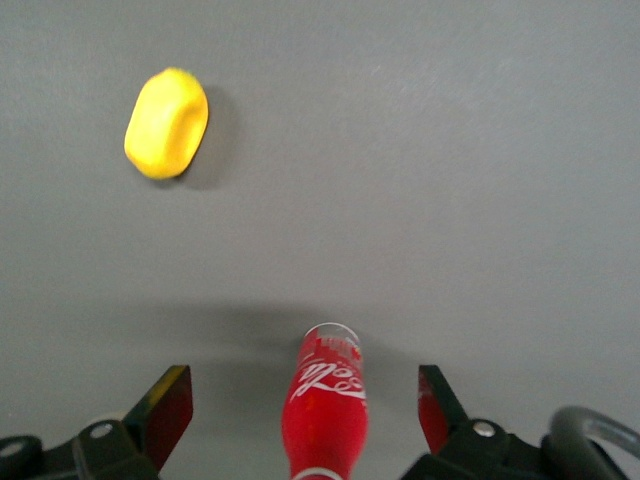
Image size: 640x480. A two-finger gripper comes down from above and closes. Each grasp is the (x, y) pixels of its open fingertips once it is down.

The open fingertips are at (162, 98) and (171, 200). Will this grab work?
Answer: No

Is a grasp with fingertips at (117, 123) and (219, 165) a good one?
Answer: Yes

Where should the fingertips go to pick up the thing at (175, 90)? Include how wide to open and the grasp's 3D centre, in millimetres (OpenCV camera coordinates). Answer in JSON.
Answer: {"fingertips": [[145, 177], [196, 73]], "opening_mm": 90, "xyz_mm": [-119, -88, 296]}

